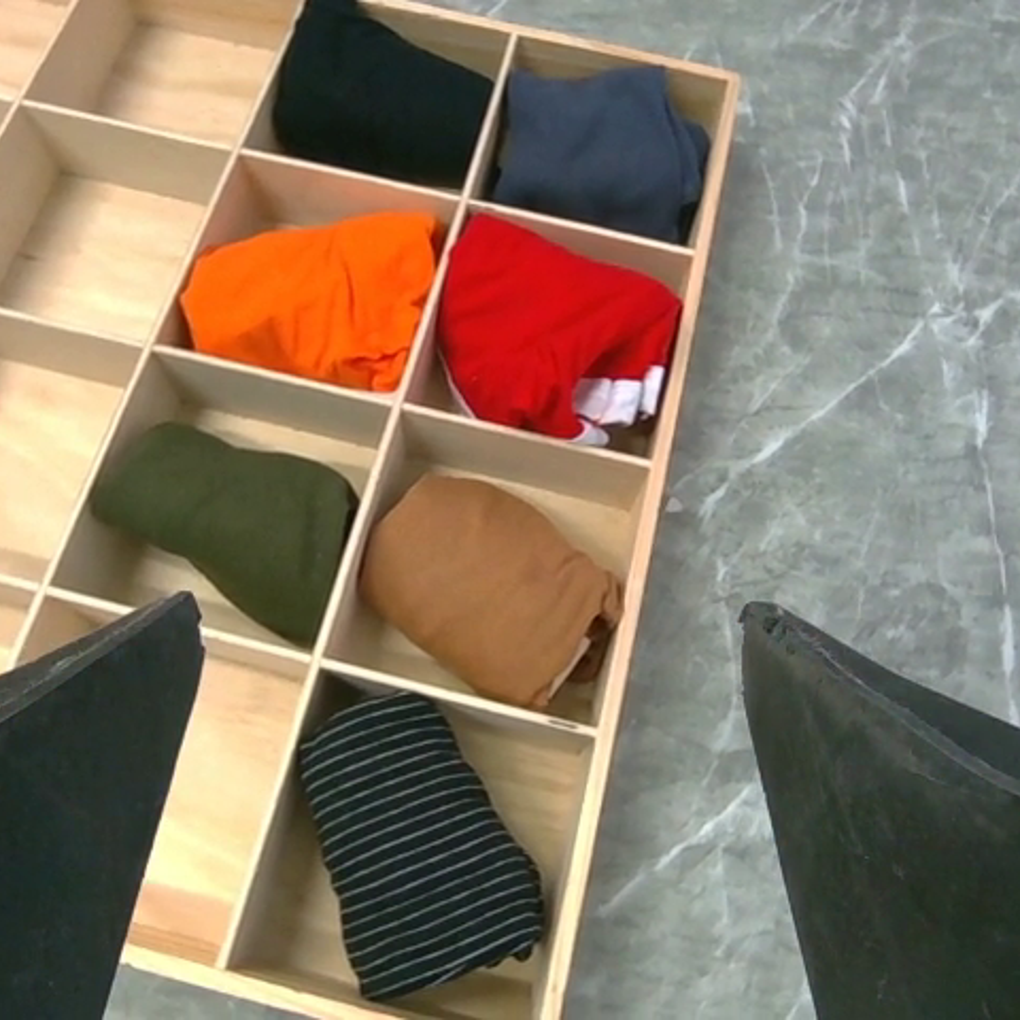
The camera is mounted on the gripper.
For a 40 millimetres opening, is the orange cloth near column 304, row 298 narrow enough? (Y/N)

N

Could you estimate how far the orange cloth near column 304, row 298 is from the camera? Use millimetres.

399 millimetres, roughly.

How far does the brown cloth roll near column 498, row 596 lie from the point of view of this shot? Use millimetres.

Roughly 356 millimetres.

